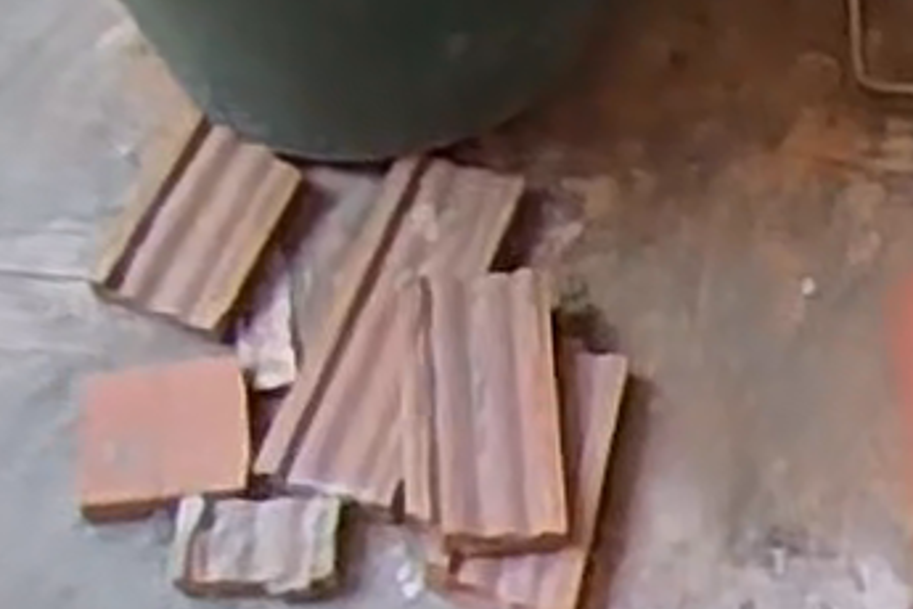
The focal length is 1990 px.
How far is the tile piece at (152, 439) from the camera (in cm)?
81.7
